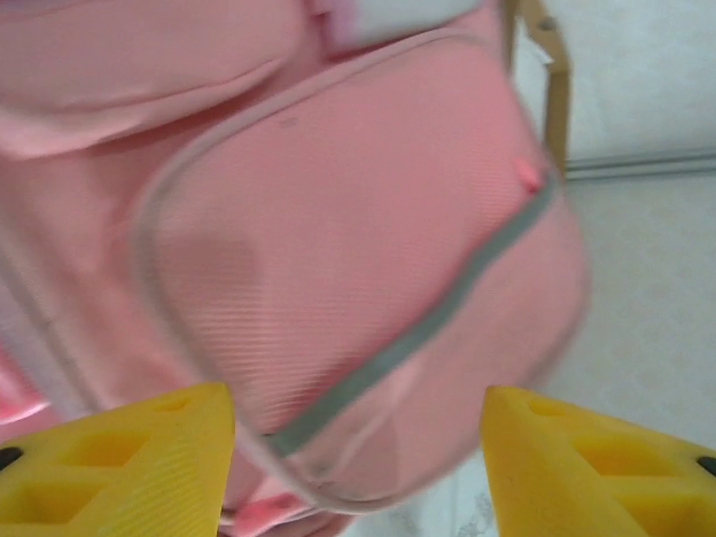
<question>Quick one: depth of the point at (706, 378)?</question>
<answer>614 mm</answer>
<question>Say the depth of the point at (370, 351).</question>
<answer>158 mm</answer>
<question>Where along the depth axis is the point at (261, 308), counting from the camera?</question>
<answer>135 mm</answer>
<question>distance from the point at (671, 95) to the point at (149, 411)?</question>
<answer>740 mm</answer>
